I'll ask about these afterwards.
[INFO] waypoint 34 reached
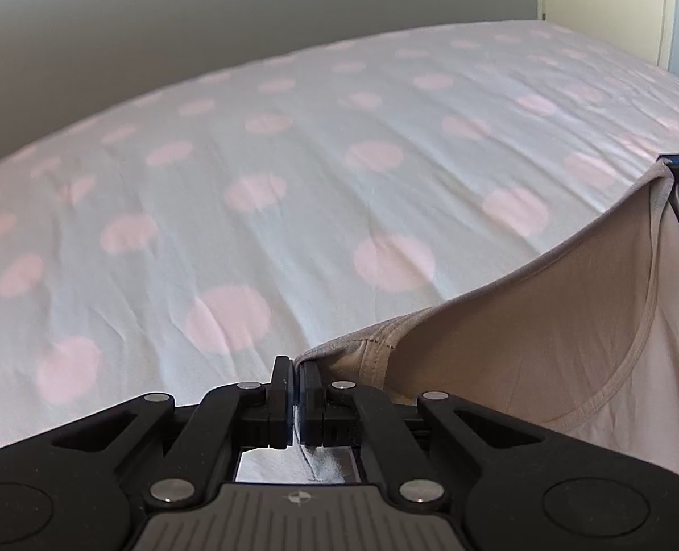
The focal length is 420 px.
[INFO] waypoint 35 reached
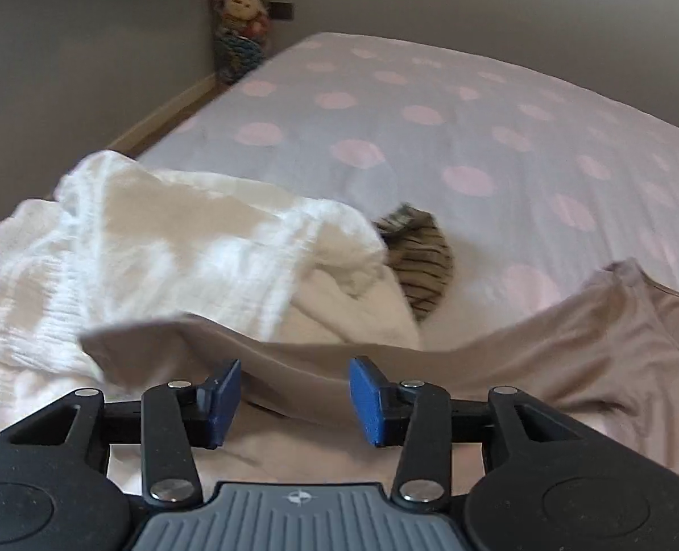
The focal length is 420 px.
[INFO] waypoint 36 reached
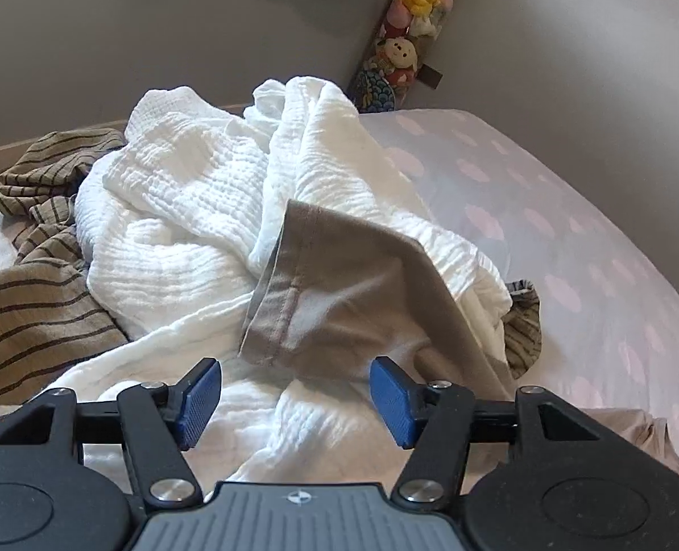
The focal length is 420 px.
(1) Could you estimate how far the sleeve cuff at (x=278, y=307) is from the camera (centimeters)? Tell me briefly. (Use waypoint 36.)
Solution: Maybe 20.8 cm.
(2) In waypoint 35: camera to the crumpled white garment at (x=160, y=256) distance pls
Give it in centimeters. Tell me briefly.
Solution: Somewhere near 25.2 cm.
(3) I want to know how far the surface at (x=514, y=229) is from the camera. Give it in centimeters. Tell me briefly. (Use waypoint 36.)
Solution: 61.5 cm.
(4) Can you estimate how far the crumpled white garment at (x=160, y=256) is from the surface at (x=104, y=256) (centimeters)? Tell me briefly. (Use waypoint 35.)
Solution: Around 3.8 cm.
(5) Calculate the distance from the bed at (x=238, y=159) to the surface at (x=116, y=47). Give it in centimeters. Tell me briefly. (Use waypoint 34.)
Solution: About 124.2 cm apart.
